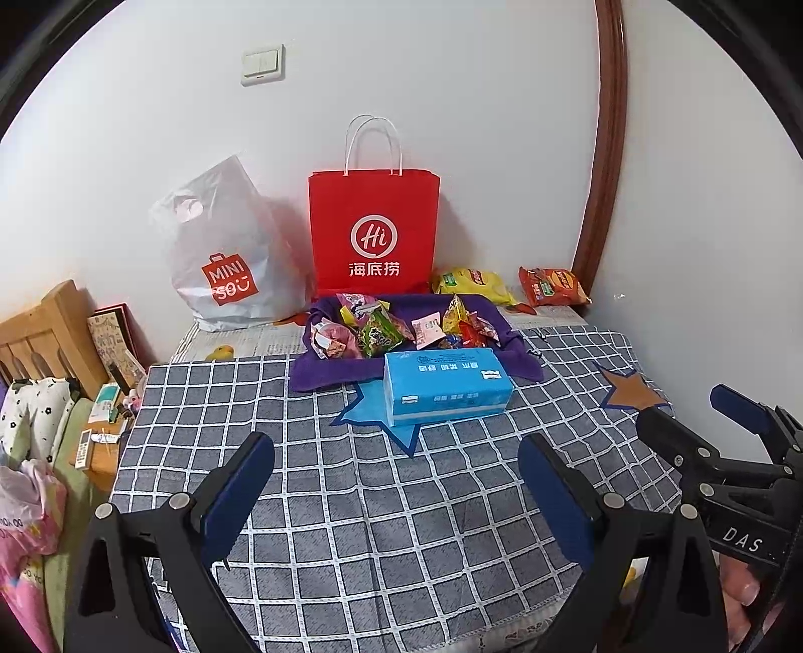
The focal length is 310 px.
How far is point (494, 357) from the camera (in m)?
0.413
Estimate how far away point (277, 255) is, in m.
0.502
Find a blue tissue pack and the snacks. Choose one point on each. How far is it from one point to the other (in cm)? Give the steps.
Blue tissue pack: at (447, 387), depth ~ 36.4 cm
Snacks: at (397, 327), depth ~ 49.9 cm
Offset across the image ~ 10.1 cm
Depth offset = 49.9 - 36.4 = 13.5 cm
Total distance = sqrt(offset across the image**2 + depth offset**2) = sqrt(10.1**2 + 13.5**2) = 16.9 cm
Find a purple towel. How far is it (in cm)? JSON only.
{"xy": [321, 374], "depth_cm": 41.2}
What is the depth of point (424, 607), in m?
0.204
